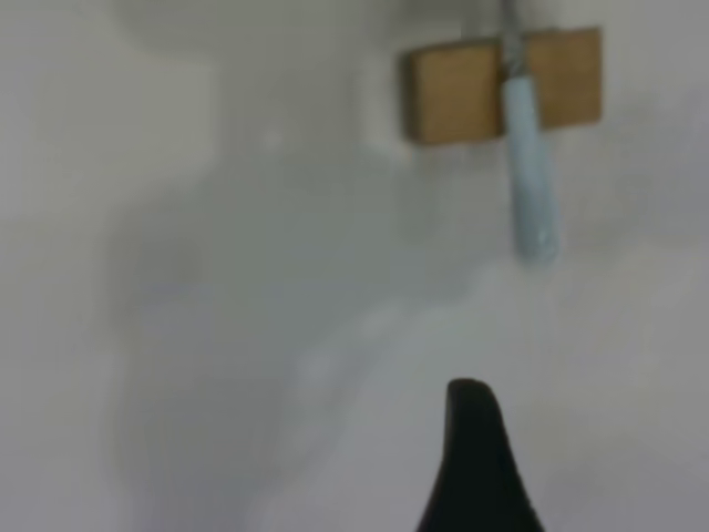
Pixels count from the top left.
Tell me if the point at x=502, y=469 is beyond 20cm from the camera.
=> no
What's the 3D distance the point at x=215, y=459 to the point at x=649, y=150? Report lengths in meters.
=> 0.188m
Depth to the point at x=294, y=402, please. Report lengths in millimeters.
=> 244mm
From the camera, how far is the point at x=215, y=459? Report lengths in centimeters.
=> 24.6cm
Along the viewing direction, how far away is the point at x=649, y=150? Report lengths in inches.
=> 9.4in
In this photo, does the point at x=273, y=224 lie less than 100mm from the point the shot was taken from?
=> no
